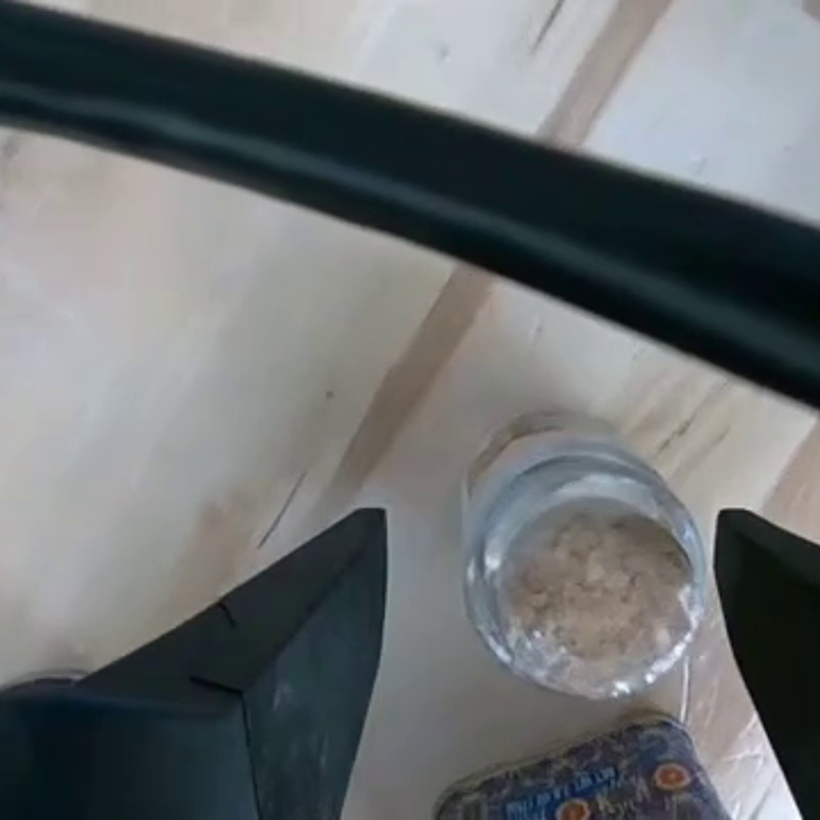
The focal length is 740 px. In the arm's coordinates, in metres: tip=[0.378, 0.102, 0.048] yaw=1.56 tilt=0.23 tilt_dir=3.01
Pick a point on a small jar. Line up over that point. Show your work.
Small jar: pixel (586, 579)
Spot straight below the gripper: (558, 538)
Offset right in the image ≈ 0.004 m
Offset up in the image ≈ -0.006 m
Image right, in the arm's axes = (cos(yaw), sin(yaw)) = (cos(1.56), sin(1.56)) = (0.011, 1.000)
Image up, in the arm's axes = (-sin(yaw), cos(yaw)) = (-1.000, 0.011)
Move = offset right * image right + offset up * image up = 0.004 * (0.011, 1.000) + (-0.006) * (-1.000, 0.011) = (0.006, 0.004) m
Goal = tip + move = (0.378, 0.102) + (0.006, 0.004) = (0.384, 0.106) m
Distance to move = sqrt(0.006^2 + 0.004^2) = 0.007 m
Lined up to begin with (within 0.02 m)? 0.007 < 0.02, so yes
